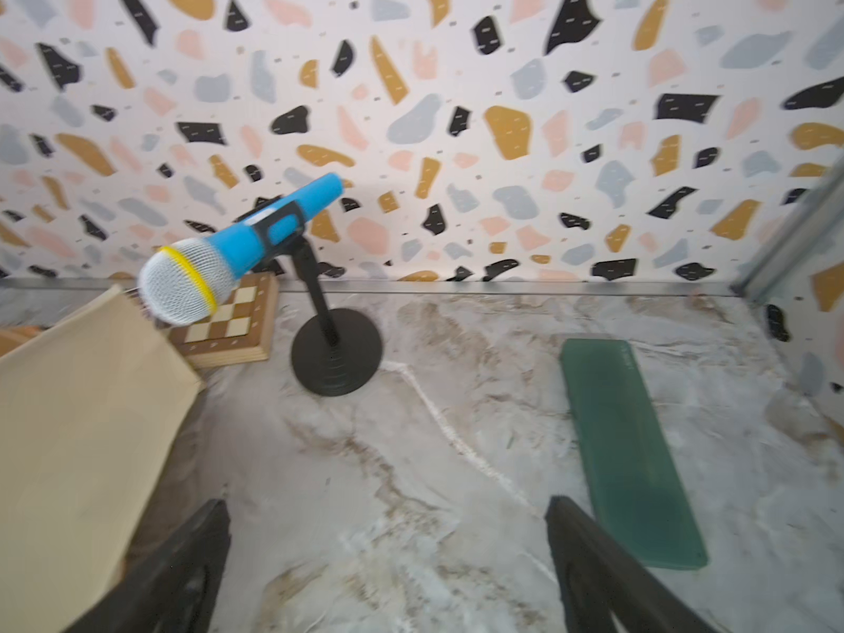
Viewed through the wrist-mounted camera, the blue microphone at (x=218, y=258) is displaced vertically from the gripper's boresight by 1.2 cm up.
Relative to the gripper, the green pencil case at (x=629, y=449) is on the right.
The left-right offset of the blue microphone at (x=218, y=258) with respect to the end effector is 11.8 cm left.
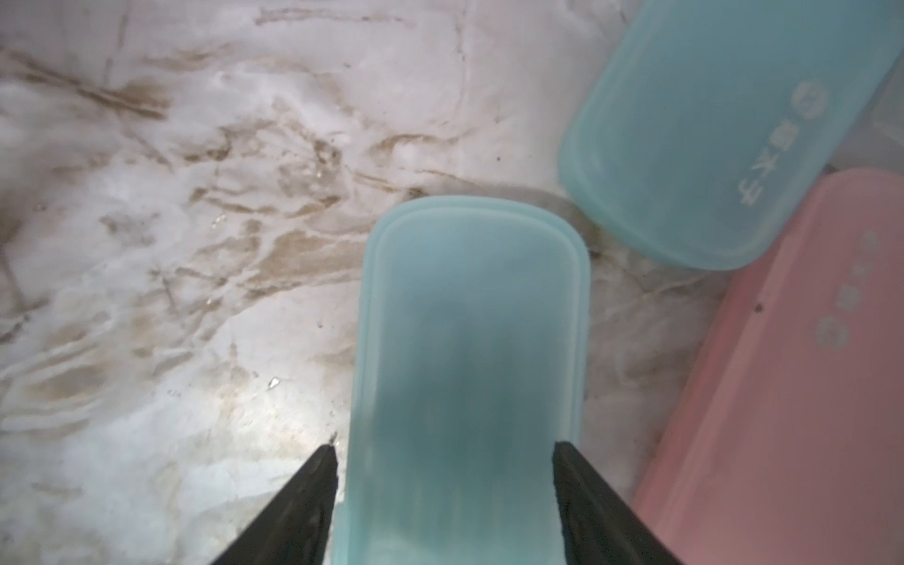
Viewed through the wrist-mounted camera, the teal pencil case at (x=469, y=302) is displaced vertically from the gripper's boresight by 3.0 cm up.
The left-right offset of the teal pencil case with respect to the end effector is 0.8 cm right.
